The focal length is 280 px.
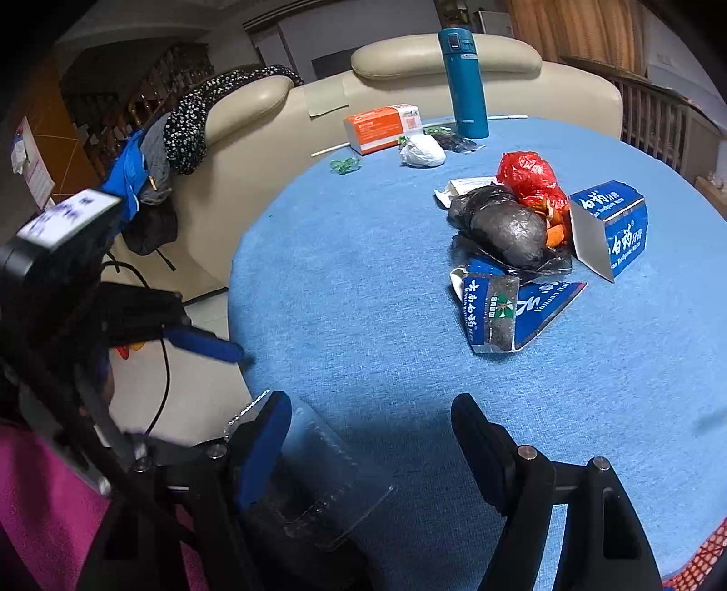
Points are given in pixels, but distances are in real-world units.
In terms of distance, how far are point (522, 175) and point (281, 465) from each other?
283 mm

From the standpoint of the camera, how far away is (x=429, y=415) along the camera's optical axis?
144 millimetres

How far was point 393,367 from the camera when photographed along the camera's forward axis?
170 mm

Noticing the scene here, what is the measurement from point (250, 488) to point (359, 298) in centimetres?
16.5

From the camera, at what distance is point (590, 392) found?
0.396 ft

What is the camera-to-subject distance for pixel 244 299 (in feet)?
0.838

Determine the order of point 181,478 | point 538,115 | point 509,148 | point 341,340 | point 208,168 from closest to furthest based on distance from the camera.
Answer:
point 181,478 → point 341,340 → point 509,148 → point 538,115 → point 208,168

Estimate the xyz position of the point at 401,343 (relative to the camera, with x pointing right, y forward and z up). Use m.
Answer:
(0.022, 0.179, -0.015)

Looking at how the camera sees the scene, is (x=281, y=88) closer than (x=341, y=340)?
No

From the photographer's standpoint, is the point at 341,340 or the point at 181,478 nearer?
the point at 181,478

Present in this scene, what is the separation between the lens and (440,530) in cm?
10.4

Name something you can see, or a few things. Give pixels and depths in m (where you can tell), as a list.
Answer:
- white paper wad (423,150): 0.319 m
- cream sofa (273,136): 0.619 m
- teal bottle (466,82)
- clear container (327,482)
- orange box (382,127): 0.408 m

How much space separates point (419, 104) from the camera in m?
0.552

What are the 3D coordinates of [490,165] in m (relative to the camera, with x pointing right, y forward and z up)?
(0.170, 0.317, 0.213)

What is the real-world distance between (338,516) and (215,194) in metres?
0.935

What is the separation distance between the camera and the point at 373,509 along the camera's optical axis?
0.119 metres

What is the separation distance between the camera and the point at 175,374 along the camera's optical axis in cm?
108.4

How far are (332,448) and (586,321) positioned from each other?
0.184 metres
